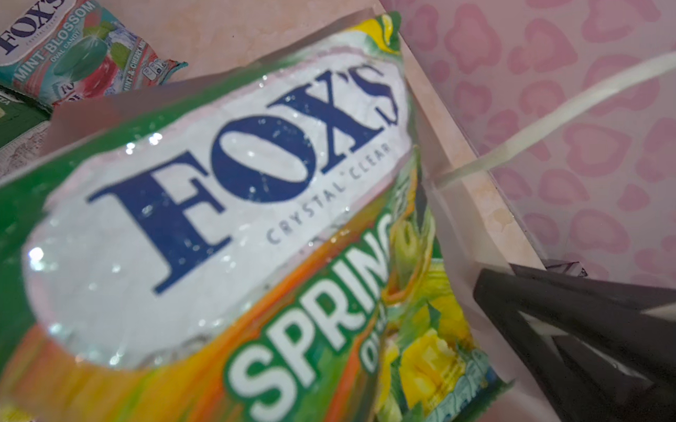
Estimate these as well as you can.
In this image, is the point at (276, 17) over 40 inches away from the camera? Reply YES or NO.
NO.
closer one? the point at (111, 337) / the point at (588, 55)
The point at (111, 337).
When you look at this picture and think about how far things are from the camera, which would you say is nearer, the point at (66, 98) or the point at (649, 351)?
The point at (649, 351).
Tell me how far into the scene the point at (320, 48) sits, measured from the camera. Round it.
4 inches.
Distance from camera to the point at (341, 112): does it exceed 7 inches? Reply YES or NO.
NO.
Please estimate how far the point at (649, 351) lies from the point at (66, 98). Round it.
16 inches.
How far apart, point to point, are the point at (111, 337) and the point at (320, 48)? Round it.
3 inches.
